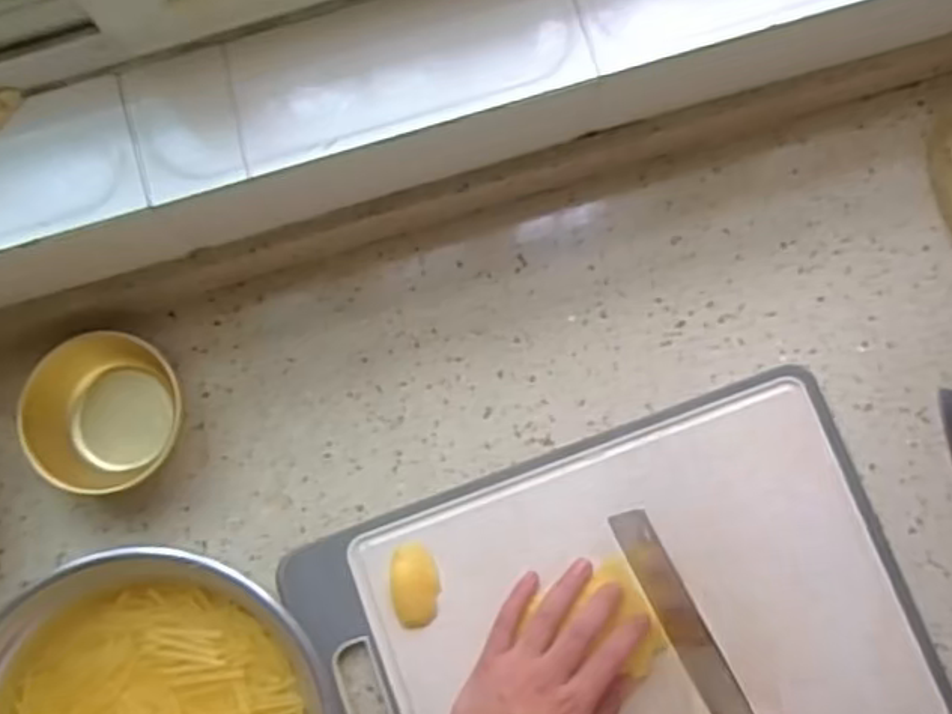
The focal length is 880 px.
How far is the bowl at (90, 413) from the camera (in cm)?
66.0
